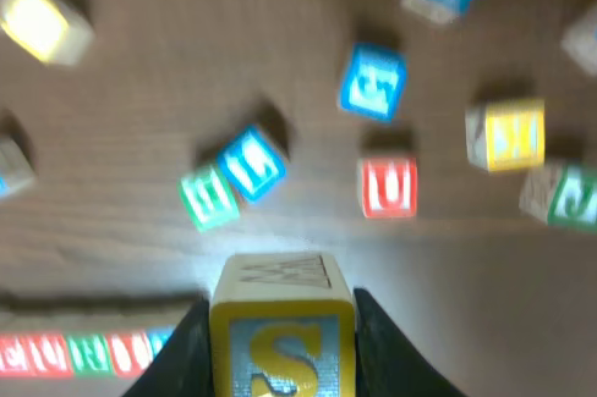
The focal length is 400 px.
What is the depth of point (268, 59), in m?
0.249
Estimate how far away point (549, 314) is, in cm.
26.7
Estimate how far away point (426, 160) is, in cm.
25.4
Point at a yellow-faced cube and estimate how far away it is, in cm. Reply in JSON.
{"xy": [507, 131], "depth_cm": 21.6}
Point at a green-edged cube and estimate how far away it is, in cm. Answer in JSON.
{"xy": [207, 192], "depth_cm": 23.9}
